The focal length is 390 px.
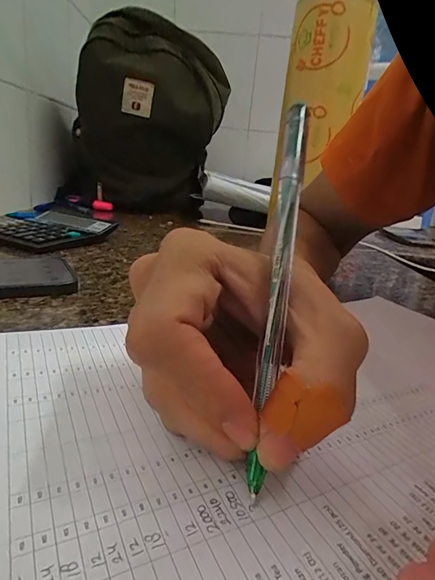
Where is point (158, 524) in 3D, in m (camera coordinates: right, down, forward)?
(-0.017, 0.067, 0.110)

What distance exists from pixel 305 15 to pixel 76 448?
54.2cm

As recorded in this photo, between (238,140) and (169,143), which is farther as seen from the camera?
(238,140)

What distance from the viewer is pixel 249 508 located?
0.119 metres

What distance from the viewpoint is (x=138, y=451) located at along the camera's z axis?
0.138 metres

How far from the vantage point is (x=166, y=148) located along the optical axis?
0.760 metres

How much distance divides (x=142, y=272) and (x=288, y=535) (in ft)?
0.343

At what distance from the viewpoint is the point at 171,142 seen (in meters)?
0.760

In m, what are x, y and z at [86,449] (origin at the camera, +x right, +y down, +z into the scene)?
(-0.046, 0.056, 0.136)

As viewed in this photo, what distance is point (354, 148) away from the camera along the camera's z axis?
0.873 ft

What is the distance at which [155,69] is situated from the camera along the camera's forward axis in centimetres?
68.0

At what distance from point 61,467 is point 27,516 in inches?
0.75

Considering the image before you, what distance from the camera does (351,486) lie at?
13.2cm

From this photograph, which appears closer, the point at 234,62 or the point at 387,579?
the point at 387,579

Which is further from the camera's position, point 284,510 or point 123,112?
point 123,112

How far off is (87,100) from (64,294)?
1.945 ft

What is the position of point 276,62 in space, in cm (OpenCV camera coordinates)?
(14.6, -56.7, 96.6)

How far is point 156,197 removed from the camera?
2.623ft

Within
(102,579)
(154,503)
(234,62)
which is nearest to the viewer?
(102,579)

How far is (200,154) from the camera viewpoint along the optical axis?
0.818 metres

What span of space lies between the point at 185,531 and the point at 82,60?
0.812 m

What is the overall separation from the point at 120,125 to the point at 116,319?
22.00 inches

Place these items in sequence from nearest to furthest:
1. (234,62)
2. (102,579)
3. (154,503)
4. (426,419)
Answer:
(102,579) → (154,503) → (426,419) → (234,62)
